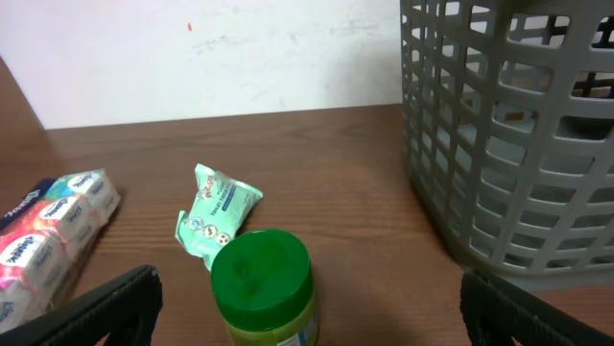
A laser rangefinder at the camera fires one pulse that strikes both the mint-green sachet at (226, 198) and the green-lidded jar. Does the reflection off the mint-green sachet at (226, 198) come back earlier?
Answer:
no
Looking from the bottom of the picture upward, is the mint-green sachet at (226, 198) seen later than the green-lidded jar?
Answer:
yes
Pulled directly away from the camera, would the mint-green sachet at (226, 198) lead the way ahead of the green-lidded jar?
Answer:
yes
